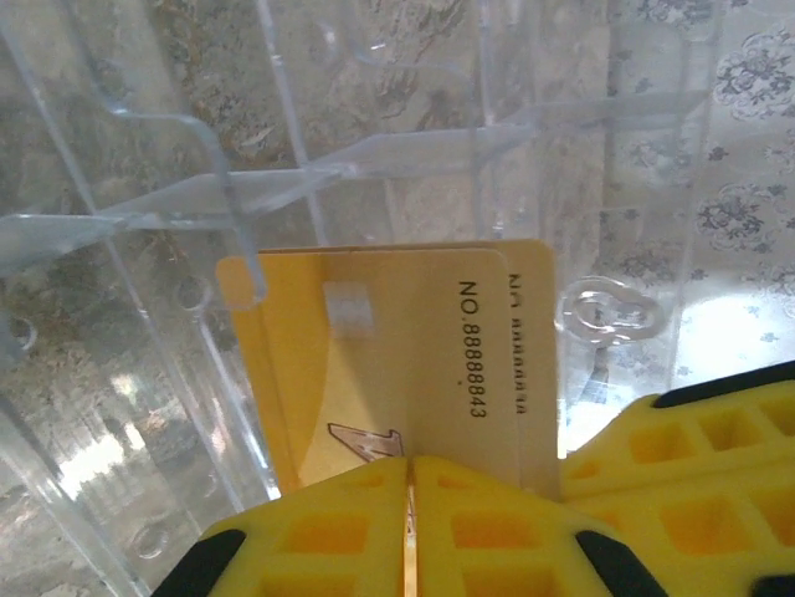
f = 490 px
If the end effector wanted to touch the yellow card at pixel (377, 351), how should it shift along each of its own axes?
0.6 centimeters to the left, then 2.6 centimeters up, then 0.5 centimeters forward
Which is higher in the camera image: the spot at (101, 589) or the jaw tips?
the jaw tips
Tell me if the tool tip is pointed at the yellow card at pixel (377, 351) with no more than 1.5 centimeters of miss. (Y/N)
N
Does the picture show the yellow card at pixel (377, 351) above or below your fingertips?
above
